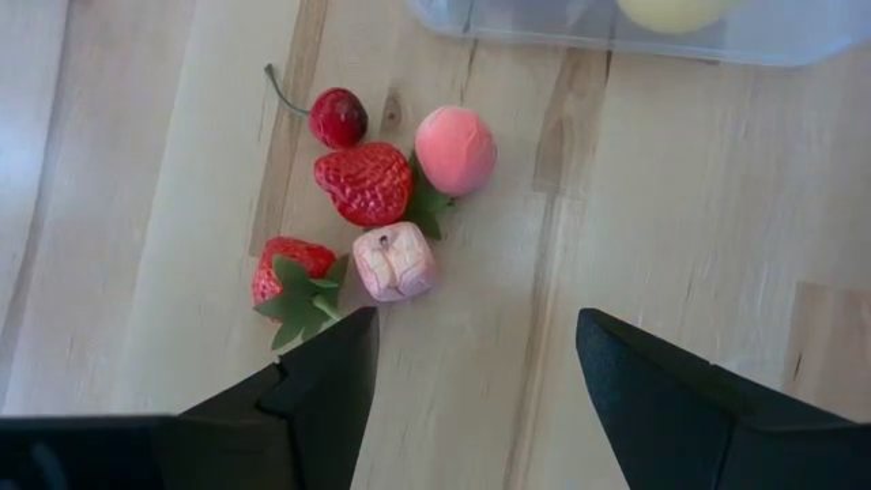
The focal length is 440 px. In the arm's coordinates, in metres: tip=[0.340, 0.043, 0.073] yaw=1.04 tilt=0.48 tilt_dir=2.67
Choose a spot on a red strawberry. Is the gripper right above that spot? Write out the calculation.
Red strawberry: pixel (364, 172)
Where the gripper would land: (470, 319)
Offset right in the image: about -0.037 m
Offset up in the image: about 0.050 m
Image right, in the arm's axes = (cos(yaw), sin(yaw)) = (cos(1.04), sin(1.04)) = (0.506, 0.862)
Image up, in the arm's axes = (-sin(yaw), cos(yaw)) = (-0.862, 0.506)
Move = offset right * image right + offset up * image up = -0.037 * (0.506, 0.862) + 0.050 * (-0.862, 0.506) = (-0.062, -0.007) m
Target = tip + move = (0.340, 0.043) + (-0.062, -0.007) = (0.278, 0.036) m
Distance to move = sqrt((-0.062)^2 + (-0.007)^2) = 0.062 m
Lined up (within 0.02 m)? 0.062 >= 0.02, so no
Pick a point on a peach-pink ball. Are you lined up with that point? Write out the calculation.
Peach-pink ball: pixel (455, 147)
Where the gripper would land: (470, 319)
Offset right in the image: about -0.006 m
Offset up in the image: about 0.059 m
Image right, in the arm's axes = (cos(yaw), sin(yaw)) = (cos(1.04), sin(1.04)) = (0.506, 0.862)
Image up, in the arm's axes = (-sin(yaw), cos(yaw)) = (-0.862, 0.506)
Move = offset right * image right + offset up * image up = -0.006 * (0.506, 0.862) + 0.059 * (-0.862, 0.506) = (-0.054, 0.025) m
Target = tip + move = (0.340, 0.043) + (-0.054, 0.025) = (0.286, 0.068) m
Distance to move = sqrt((-0.054)^2 + 0.025^2) = 0.060 m
Lined up (within 0.02 m)? 0.060 >= 0.02, so no
